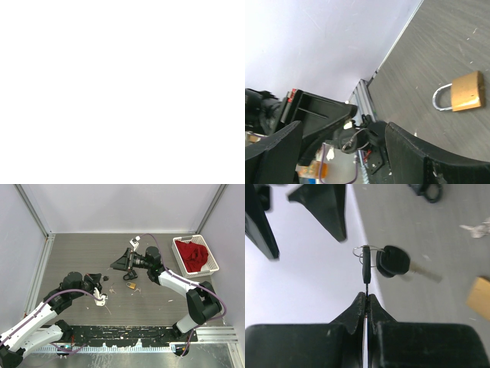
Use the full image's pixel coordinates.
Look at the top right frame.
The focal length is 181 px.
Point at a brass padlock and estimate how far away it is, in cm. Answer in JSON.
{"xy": [466, 91], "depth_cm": 31.2}
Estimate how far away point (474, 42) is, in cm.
34.3
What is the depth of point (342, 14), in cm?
62.0
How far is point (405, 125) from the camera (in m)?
0.461
